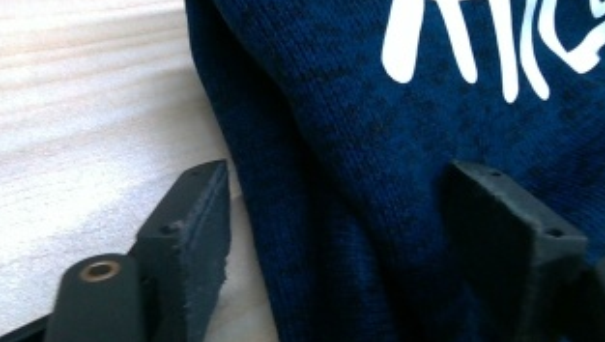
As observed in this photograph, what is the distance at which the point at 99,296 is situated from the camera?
2.23 inches

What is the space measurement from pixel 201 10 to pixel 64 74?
1.96 inches

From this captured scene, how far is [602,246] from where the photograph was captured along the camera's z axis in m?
0.090

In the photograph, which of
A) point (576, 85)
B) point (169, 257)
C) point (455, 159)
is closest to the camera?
point (169, 257)

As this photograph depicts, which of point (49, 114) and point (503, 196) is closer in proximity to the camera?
point (503, 196)

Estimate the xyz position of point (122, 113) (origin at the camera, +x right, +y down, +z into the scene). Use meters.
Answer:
(-0.049, -0.016, 0.114)

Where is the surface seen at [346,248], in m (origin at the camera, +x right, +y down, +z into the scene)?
(0.008, 0.014, 0.078)

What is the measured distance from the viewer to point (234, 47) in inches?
3.57

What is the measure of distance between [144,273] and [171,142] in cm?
5.7

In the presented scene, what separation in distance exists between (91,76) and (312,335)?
3.54 inches

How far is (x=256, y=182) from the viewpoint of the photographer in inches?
3.60

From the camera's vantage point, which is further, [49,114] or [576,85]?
[576,85]

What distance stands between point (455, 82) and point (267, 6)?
0.048m

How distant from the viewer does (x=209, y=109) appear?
0.124 metres

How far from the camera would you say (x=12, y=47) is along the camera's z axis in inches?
4.34

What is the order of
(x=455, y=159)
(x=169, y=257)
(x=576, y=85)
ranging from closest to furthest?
1. (x=169, y=257)
2. (x=455, y=159)
3. (x=576, y=85)

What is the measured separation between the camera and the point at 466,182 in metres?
0.083

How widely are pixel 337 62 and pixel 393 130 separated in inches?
0.72

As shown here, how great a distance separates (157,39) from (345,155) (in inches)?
3.29

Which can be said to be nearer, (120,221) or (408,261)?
(408,261)

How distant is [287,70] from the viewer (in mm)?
74

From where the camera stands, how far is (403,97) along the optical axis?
88 mm

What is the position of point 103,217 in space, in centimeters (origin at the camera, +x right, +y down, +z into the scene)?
(-4.8, 1.1, 10.0)
